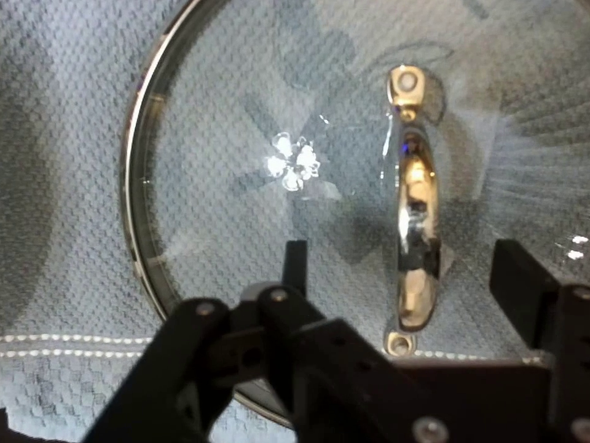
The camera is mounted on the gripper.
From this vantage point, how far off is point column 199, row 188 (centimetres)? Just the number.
22.6

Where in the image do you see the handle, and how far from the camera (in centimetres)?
column 417, row 215, 17.5 cm

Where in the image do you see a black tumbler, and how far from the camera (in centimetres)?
can't see any black tumbler

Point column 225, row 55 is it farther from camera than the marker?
marker not visible

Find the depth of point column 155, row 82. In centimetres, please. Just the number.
21.3

